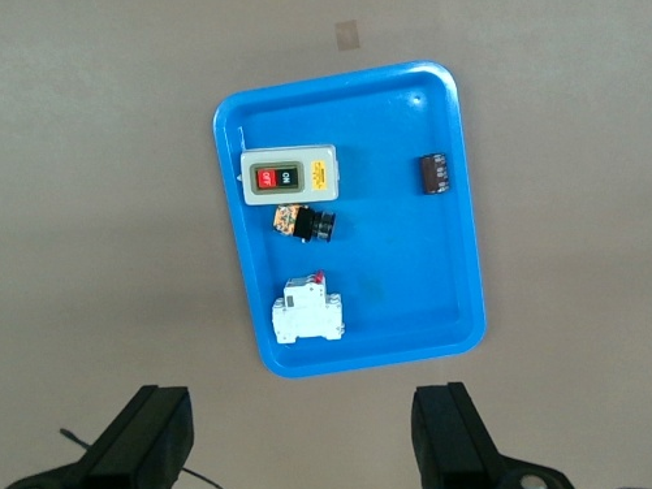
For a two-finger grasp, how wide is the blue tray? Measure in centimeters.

26.1

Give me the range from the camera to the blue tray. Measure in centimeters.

59.3

